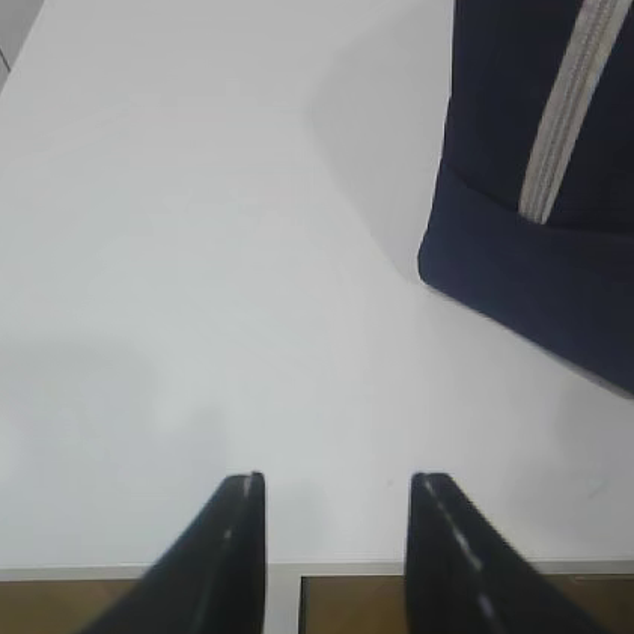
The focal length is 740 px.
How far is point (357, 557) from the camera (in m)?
0.294
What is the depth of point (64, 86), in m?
0.502
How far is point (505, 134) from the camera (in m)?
0.257
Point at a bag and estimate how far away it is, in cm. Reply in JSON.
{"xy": [618, 205], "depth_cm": 25.7}
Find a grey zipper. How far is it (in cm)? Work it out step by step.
Location: (588, 62)
Edge pixels: (549, 95), (586, 109)
Apparent span = √((586 - 549)² + (109 - 95)²) = 40 px
Physical span ≈ 1.2 cm
Distance from the camera = focal length · physical span / apparent span = 740 · 1.2 / 40 = 22.2 cm
